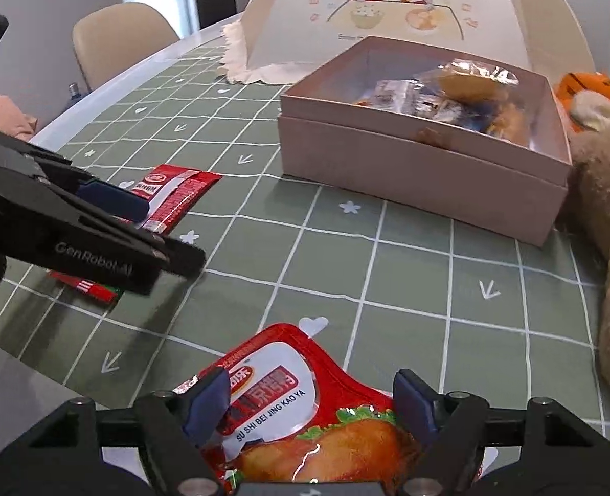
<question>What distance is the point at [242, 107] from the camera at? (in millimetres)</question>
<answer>395</answer>
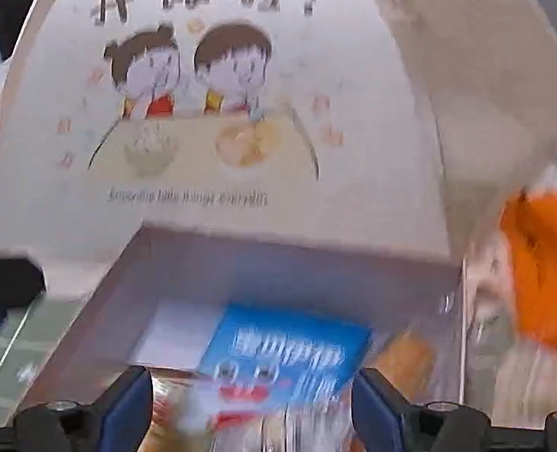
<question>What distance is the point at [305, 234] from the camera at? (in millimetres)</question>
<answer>381</answer>
